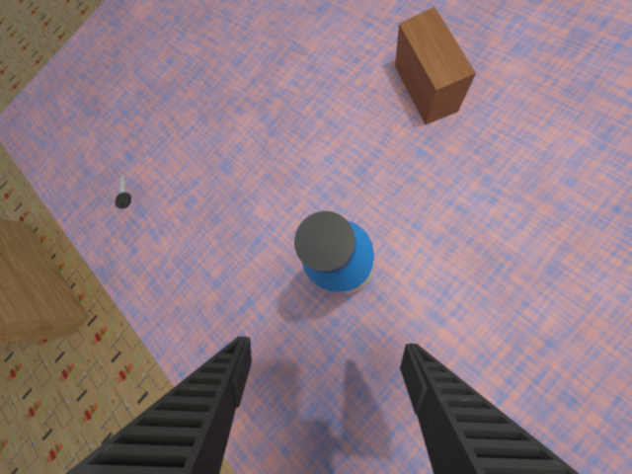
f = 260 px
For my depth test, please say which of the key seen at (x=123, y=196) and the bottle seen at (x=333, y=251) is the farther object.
The key.
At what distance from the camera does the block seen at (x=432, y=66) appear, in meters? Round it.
About 0.25 m.
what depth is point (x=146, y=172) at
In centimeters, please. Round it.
About 36 cm.
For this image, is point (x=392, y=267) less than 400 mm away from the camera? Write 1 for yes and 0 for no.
1
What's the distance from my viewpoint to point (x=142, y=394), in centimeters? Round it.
About 95 cm.
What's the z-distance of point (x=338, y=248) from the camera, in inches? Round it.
About 5 in.
